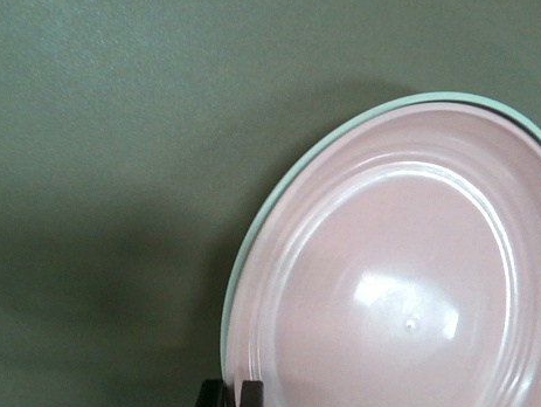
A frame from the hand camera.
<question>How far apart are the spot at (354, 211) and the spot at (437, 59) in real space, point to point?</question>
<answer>0.088 m.</answer>
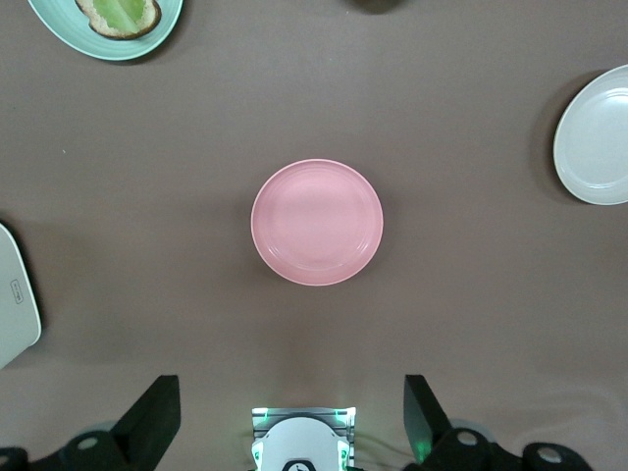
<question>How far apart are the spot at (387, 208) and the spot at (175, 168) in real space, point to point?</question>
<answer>0.324 m.</answer>
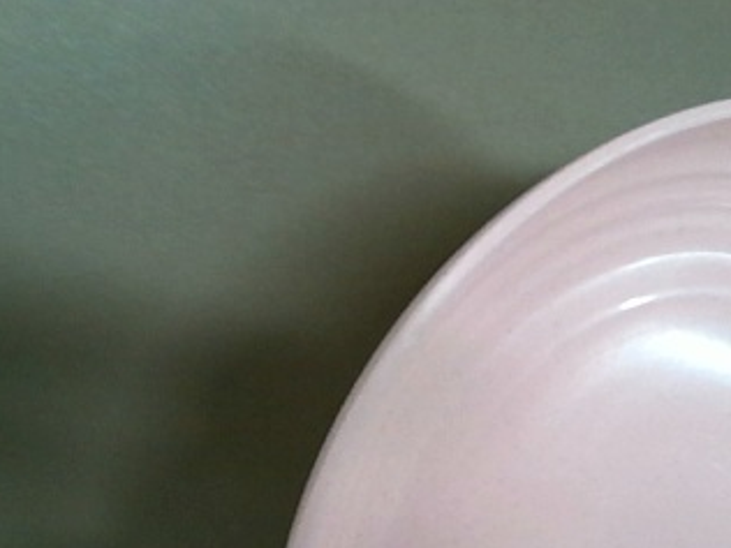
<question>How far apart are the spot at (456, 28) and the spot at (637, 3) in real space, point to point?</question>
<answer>0.055 m.</answer>
